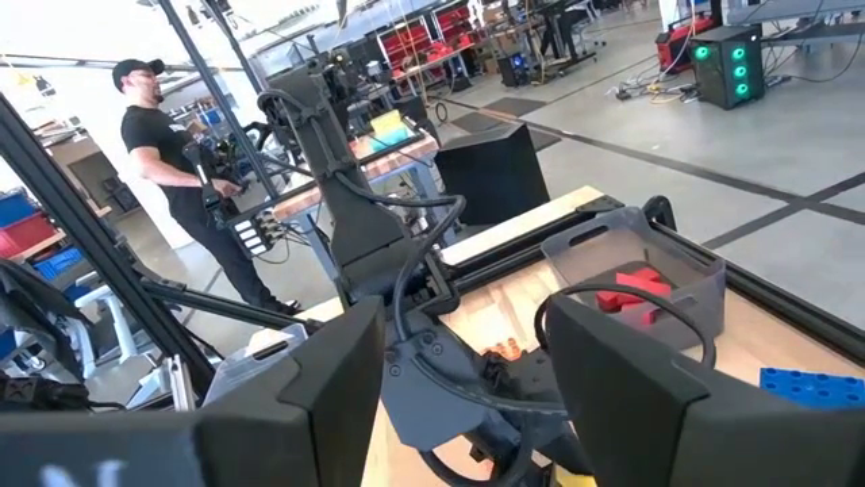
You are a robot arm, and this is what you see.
(1) The blue block at pixel (x=821, y=391): how far in front of the fingers, along the direction the hand points (inches)? Digits only.
Solution: 7.3
(2) How big is the sideways gap from the hand to the blue block at pixel (x=821, y=391), and which way (inches)?
Solution: 11.8 to the right
(3) In the wrist camera's image, what's the vertical gap between the blue block at pixel (x=821, y=391) and the gripper's pointing direction (inches)?
Solution: 7.0 down
